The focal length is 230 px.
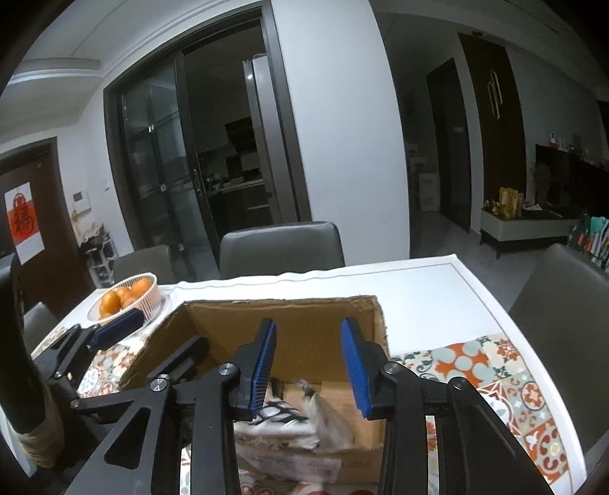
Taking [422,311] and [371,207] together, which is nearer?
[422,311]

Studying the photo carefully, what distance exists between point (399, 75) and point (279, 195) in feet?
9.62

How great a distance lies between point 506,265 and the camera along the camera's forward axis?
1.56 m

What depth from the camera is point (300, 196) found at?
1332mm

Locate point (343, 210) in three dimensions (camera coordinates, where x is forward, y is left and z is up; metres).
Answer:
(1.325, -0.208, 0.301)

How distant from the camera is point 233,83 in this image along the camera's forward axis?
8.261ft

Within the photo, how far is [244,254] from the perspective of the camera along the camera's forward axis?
0.66 m

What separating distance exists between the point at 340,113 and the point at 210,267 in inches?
57.00

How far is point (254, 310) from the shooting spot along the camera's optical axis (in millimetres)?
240

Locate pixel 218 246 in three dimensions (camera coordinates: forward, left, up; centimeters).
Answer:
(163.0, 65.5, 11.9)

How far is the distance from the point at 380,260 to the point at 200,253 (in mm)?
1332

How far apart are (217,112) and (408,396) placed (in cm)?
392.8

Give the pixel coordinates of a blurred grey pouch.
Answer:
(327,417)

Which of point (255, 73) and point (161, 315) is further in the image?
point (255, 73)

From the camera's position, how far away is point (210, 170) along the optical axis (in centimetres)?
342.6

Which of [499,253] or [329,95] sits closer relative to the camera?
[329,95]

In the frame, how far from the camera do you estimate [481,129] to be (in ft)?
4.93

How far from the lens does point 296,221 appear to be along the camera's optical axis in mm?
1504
